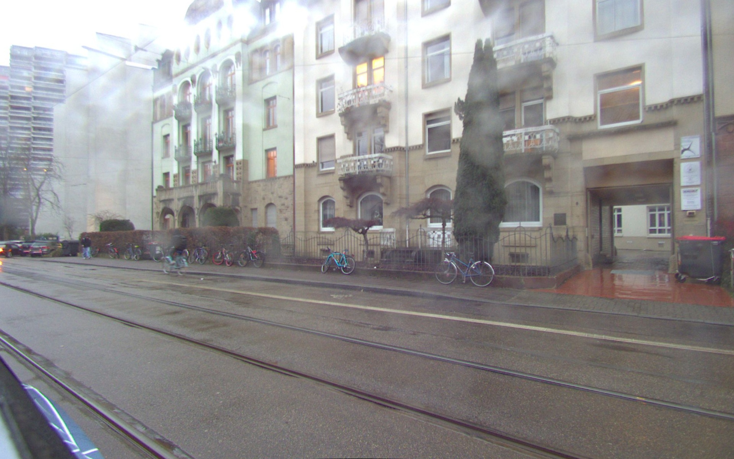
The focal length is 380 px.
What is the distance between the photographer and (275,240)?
2104 cm

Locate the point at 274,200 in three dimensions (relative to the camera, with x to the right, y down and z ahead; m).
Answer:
(-5.84, -1.80, 25.73)

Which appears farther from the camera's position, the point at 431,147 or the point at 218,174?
the point at 218,174

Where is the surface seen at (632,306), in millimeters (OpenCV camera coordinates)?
(5727, 1609, 8067)

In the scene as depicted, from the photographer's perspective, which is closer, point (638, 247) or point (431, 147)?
point (431, 147)

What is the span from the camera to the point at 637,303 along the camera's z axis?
8309 mm

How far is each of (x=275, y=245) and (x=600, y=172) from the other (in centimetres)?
1566

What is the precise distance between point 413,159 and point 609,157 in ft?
27.7

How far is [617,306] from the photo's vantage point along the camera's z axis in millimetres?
8122

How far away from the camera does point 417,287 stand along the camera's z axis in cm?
1087

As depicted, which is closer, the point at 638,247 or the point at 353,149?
the point at 353,149

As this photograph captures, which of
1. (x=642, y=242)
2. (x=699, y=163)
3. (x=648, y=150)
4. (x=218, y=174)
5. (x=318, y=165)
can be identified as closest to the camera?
(x=699, y=163)

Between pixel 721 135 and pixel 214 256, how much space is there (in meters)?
20.6

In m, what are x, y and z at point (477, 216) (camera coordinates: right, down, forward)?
(3.49, -0.34, 11.44)

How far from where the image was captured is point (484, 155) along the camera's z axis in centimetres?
1149

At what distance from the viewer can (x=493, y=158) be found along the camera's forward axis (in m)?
11.4

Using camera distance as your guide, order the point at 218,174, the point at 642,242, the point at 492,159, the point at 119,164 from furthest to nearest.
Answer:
the point at 119,164 > the point at 642,242 > the point at 218,174 > the point at 492,159

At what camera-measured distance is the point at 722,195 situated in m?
12.3

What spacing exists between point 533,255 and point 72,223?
62.6 m

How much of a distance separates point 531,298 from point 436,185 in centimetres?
955

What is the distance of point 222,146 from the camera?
27.6m

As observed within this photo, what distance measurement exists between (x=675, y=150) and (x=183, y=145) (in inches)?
1300

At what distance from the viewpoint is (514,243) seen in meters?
15.9
